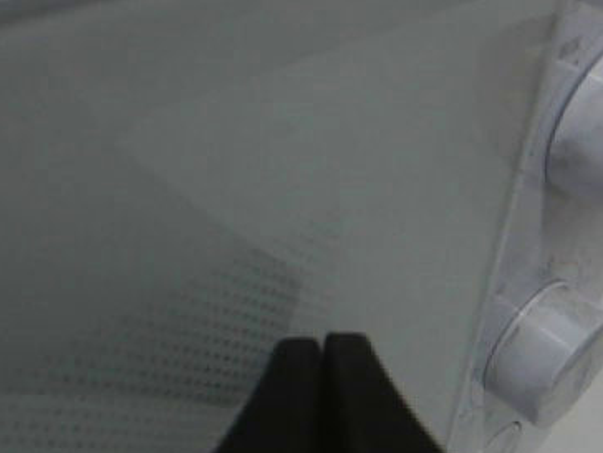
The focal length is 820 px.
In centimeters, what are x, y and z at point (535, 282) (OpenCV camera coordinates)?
(6.0, 1.4, 21.1)

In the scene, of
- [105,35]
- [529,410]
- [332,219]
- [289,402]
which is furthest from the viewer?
[529,410]

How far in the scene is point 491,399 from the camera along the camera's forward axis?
234 millimetres

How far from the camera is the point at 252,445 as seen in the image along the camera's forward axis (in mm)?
88

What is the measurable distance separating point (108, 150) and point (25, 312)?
1.9cm

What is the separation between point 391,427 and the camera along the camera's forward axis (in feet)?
0.30

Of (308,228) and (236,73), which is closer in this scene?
(236,73)

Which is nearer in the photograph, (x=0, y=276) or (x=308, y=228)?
(x=0, y=276)

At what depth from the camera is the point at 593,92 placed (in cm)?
16.4

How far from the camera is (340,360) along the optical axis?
0.352 feet

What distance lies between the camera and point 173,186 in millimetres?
93

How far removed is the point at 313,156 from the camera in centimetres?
10.8

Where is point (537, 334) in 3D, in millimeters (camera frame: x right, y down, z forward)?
(59, 27, 207)

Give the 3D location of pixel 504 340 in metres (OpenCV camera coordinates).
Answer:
(0.052, 0.029, 0.210)

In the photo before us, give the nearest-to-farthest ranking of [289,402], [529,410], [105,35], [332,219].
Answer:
[105,35]
[289,402]
[332,219]
[529,410]

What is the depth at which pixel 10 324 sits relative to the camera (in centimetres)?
8.7

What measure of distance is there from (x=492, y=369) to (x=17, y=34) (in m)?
0.17

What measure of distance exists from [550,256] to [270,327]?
0.11 meters

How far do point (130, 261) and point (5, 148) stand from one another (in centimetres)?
2.3

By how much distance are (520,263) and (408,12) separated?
0.346ft

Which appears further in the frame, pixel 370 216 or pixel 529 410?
pixel 529 410

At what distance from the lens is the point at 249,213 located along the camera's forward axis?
105mm
